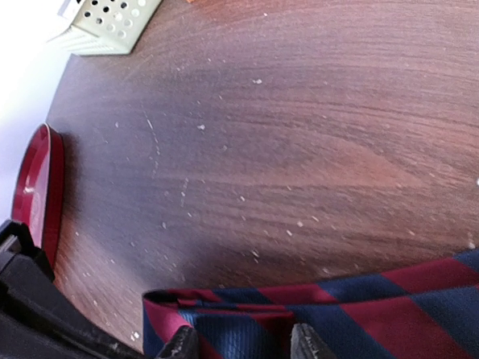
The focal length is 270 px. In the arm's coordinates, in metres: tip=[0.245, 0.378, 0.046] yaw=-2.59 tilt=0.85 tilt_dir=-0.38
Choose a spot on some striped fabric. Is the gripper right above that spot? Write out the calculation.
Striped fabric: at (411, 325)
Where the gripper would land: (243, 338)
Offset right in the picture ≈ 0.059 m
Offset up in the picture ≈ 0.000 m
Picture right, in the arm's axes = (cos(yaw), sin(yaw)) = (cos(-2.59), sin(-2.59)) = (-0.852, -0.524)
Picture up, in the arm's axes = (-sin(yaw), cos(yaw)) = (0.524, -0.852)
Move = offset right × picture right + offset up × picture up = 0.059 × (-0.852, -0.524) + 0.000 × (0.524, -0.852) = (-0.050, -0.031) m
New position = tip + move = (0.245, 0.378) + (-0.050, -0.031) = (0.195, 0.347) m
Length of the move = √((-0.050)² + (-0.031)²) = 0.059 m
Lined up (within 0.02 m)? 0.059 ≥ 0.02, so no
